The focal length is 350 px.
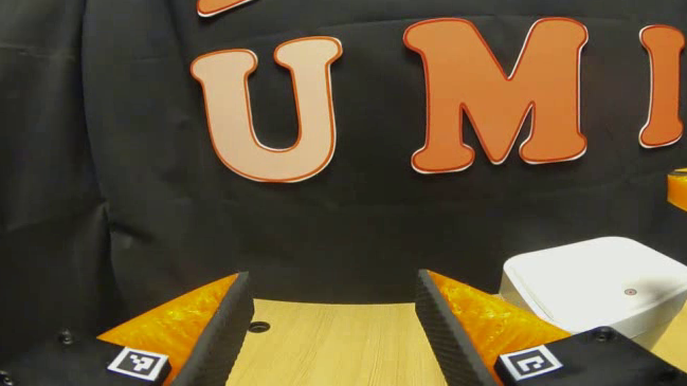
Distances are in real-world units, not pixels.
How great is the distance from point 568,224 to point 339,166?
52.0cm

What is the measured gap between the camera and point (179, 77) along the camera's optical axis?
0.66 meters

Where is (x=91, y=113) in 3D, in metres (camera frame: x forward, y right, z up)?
(0.700, -0.673, 0.203)

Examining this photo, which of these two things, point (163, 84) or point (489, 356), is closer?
point (489, 356)

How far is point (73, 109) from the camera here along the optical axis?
0.66m

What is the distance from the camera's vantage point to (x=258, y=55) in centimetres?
60.9

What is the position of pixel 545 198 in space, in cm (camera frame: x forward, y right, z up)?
(60.8, 41.0, -3.2)

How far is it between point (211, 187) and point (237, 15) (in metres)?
0.43

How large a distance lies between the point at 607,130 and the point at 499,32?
0.33 meters

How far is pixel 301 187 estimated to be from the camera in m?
0.69

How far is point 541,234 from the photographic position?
0.63 m

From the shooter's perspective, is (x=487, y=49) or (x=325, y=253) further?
(x=325, y=253)

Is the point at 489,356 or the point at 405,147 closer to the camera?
the point at 489,356

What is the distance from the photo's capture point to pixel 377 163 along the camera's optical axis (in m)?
0.64

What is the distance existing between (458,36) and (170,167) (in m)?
0.69

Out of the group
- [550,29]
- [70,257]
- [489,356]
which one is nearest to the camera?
[489,356]

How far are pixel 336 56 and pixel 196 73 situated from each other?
31.1cm

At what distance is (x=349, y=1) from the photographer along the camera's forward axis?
52.4cm

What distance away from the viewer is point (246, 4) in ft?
1.89

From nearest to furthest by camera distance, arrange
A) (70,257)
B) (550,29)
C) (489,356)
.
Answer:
1. (489,356)
2. (550,29)
3. (70,257)

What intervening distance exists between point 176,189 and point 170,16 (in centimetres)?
47.4

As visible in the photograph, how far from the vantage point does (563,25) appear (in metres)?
0.47

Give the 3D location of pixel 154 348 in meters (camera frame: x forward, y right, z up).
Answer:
(0.084, -0.057, -0.059)
